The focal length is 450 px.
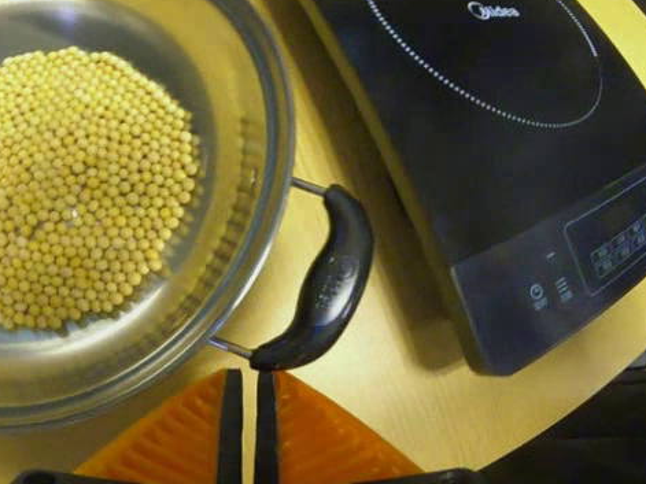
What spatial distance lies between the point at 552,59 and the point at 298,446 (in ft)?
0.96

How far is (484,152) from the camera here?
8.47 inches

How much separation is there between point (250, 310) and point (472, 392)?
142 millimetres

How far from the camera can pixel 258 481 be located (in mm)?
84

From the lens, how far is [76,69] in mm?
200

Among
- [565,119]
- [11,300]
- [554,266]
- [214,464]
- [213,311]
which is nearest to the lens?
[214,464]

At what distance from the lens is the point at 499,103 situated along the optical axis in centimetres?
22.6

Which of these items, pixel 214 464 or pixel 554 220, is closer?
pixel 214 464

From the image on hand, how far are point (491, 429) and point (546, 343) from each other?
8.2 centimetres

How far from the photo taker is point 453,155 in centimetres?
21.0

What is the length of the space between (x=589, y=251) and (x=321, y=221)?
0.509 ft

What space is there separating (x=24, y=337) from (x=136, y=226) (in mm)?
85

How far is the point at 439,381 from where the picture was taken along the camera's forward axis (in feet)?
0.77

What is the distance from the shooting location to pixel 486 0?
0.819ft

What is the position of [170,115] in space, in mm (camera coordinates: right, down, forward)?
(-79, -74, 211)

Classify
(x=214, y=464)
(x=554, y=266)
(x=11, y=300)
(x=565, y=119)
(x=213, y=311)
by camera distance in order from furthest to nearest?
(x=565, y=119), (x=554, y=266), (x=11, y=300), (x=213, y=311), (x=214, y=464)

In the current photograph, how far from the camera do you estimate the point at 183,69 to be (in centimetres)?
20.4

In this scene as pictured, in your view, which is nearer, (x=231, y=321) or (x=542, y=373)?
(x=231, y=321)

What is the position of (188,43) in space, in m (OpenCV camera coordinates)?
(-0.067, -0.115, 0.195)

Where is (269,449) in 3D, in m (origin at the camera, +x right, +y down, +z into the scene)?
(-0.010, 0.058, 0.097)

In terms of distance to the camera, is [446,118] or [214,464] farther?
[446,118]

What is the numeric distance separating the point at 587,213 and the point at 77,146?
0.28 m

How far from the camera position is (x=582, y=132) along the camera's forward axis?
237mm
